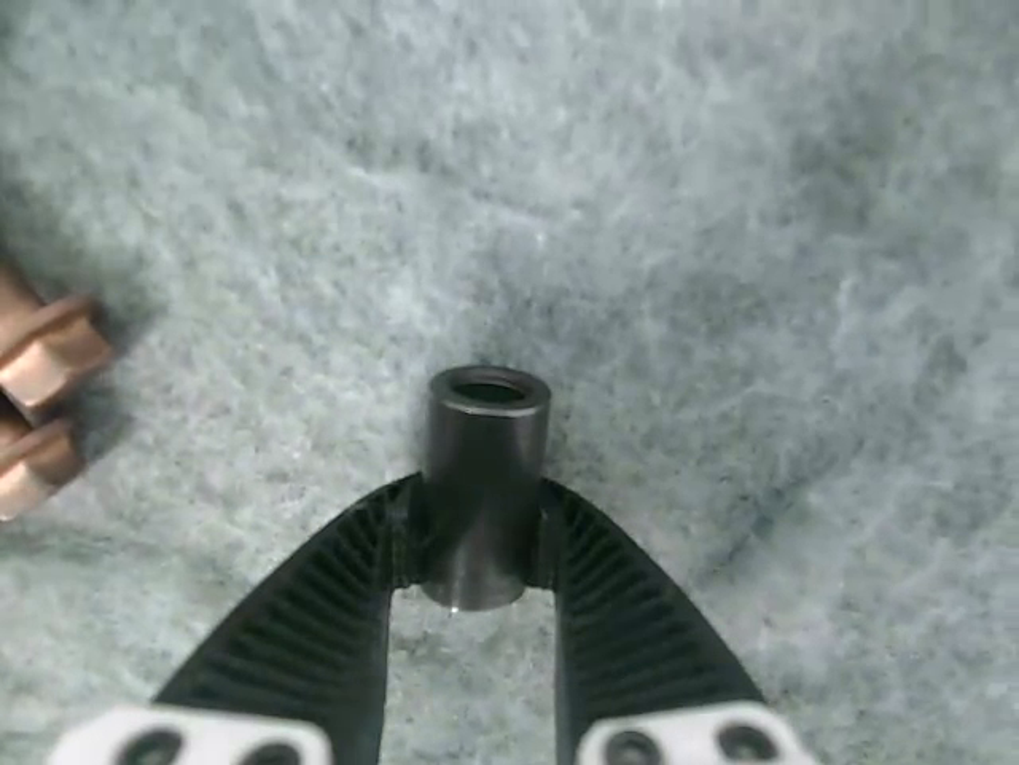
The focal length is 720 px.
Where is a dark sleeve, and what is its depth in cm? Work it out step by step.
Location: (486, 439)
Opposite edges: (482, 609), (486, 366)
Apparent size = √((486 - 482)² + (609 - 366)²) = 243 px
Physical size ≈ 3.7 cm
Distance = focal length × physical size / apparent size = 720 × 3.7 / 243 = 11.0 cm
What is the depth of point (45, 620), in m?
0.13
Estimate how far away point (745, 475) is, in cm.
12.2
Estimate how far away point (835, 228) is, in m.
0.11
